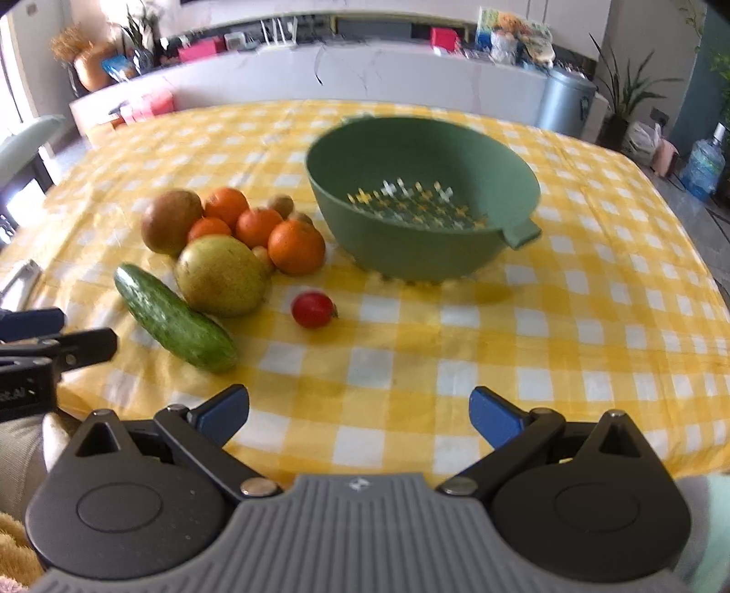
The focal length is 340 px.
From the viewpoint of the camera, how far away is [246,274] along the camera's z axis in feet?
0.754

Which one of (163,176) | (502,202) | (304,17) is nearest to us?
(502,202)

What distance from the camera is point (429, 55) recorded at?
4.231 feet

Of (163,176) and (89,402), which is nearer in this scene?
(89,402)

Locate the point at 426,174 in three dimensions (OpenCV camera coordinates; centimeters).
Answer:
(7.3, -14.6, 35.1)

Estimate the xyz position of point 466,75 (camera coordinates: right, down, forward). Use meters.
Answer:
(0.526, -1.138, 1.336)

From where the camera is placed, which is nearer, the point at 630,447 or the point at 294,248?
the point at 630,447

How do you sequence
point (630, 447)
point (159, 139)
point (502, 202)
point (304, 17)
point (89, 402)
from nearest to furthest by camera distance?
point (630, 447) → point (89, 402) → point (502, 202) → point (159, 139) → point (304, 17)

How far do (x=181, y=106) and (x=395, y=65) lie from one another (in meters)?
1.257

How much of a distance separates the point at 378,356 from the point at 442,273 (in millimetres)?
77

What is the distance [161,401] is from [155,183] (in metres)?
0.328

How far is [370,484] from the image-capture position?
0.186ft

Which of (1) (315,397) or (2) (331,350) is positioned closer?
(1) (315,397)

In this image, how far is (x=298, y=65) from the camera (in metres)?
1.390

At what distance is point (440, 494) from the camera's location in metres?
0.056

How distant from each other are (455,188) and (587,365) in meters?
0.226

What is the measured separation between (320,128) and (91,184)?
400 millimetres

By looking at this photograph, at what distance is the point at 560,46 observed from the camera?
1.224m

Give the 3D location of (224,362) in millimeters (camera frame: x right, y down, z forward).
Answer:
(-91, 38, 218)

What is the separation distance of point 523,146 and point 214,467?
57.4cm

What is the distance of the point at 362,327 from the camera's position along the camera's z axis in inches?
10.07

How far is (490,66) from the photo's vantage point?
4.169 ft

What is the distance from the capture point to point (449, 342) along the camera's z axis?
0.248 meters
